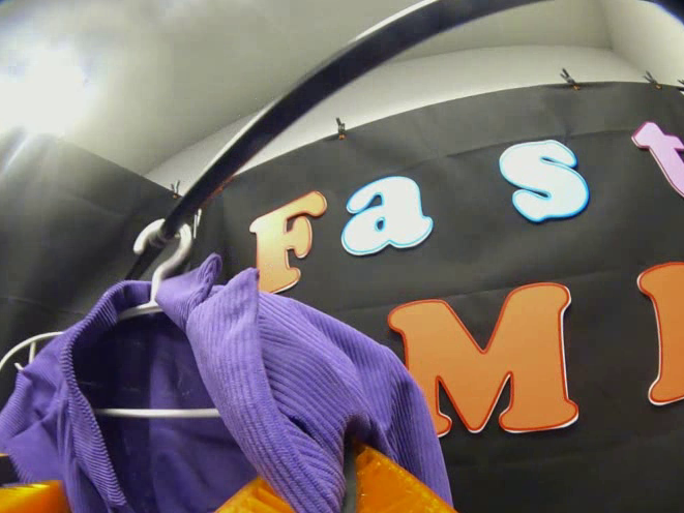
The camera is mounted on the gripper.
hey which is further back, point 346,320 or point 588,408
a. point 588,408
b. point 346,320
b
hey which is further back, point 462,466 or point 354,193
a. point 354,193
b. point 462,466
a
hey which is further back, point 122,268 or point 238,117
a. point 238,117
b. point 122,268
a
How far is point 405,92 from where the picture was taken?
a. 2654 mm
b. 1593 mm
b
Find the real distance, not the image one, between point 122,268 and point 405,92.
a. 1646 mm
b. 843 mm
a
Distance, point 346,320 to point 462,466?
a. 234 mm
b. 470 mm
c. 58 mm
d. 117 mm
b
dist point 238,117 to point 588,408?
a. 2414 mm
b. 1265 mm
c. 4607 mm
a
